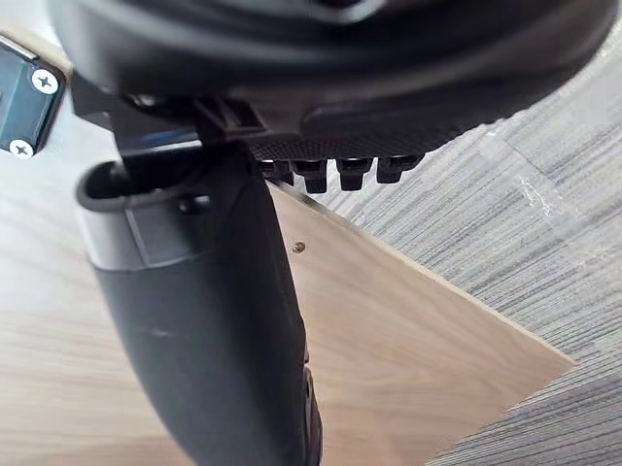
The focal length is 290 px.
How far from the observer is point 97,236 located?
4.4 cm

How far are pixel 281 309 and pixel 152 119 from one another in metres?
0.045

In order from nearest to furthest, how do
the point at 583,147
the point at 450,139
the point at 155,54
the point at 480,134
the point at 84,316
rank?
the point at 155,54
the point at 450,139
the point at 84,316
the point at 583,147
the point at 480,134

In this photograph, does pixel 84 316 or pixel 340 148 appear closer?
pixel 340 148

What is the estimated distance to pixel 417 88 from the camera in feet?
0.157

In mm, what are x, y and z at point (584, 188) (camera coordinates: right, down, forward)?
(549, -99, 602)

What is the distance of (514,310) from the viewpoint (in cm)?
61.5

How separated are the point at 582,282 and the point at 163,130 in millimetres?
729

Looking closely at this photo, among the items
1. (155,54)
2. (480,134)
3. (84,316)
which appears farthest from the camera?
(480,134)

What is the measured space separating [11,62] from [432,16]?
13.3 centimetres

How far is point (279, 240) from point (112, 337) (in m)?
0.140

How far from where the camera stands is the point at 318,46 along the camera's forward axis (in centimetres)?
4.1

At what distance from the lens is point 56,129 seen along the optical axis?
10.5 centimetres

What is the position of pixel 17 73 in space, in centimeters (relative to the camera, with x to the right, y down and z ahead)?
(-10.2, -5.5, 9.6)

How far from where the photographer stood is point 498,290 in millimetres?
651

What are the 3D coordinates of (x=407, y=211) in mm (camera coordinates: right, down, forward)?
(283, -80, 922)

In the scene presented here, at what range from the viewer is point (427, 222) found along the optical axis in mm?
852

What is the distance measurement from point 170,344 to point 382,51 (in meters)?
0.058

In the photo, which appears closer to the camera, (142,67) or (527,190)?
(142,67)

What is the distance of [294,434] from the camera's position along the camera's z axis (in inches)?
2.77

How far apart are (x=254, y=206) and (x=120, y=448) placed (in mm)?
270

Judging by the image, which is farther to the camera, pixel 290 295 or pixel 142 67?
pixel 290 295

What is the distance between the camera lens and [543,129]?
706 millimetres
